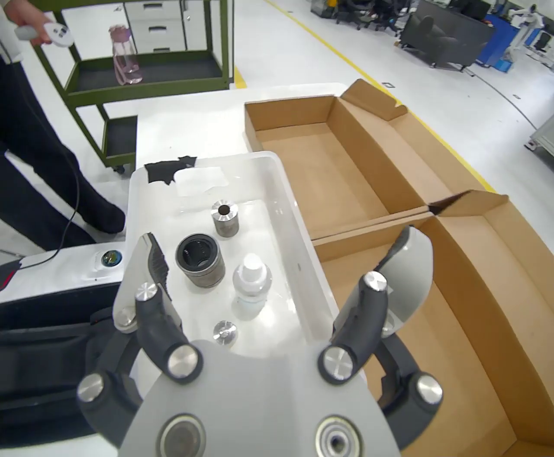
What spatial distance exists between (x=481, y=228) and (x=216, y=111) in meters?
0.598

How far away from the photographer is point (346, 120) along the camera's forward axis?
431 millimetres

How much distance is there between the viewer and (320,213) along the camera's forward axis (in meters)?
0.362

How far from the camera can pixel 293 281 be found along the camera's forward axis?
288 mm

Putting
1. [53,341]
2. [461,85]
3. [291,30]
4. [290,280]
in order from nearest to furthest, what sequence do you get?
1. [290,280]
2. [53,341]
3. [461,85]
4. [291,30]

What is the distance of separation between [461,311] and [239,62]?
2463mm

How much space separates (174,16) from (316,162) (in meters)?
1.760

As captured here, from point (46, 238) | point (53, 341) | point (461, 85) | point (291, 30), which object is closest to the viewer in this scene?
point (53, 341)

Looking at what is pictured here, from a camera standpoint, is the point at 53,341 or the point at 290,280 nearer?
the point at 290,280

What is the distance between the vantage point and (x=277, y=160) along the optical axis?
0.289m

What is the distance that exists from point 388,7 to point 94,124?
4.202m

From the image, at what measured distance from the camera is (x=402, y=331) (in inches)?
10.62

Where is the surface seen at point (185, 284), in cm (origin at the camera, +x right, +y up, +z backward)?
(-11.6, -8.8, -29.1)

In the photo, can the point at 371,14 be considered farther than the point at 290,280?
Yes

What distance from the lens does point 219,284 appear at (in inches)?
11.60

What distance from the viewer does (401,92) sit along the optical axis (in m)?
1.923

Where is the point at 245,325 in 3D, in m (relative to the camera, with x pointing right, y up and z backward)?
(-0.029, -0.136, -0.270)

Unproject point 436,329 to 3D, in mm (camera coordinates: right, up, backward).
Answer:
(239, -151, -273)

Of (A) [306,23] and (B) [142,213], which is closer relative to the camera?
(B) [142,213]

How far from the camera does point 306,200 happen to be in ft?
1.229

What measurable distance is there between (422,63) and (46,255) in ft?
12.627

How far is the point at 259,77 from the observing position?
72.76 inches

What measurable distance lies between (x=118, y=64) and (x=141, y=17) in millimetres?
906
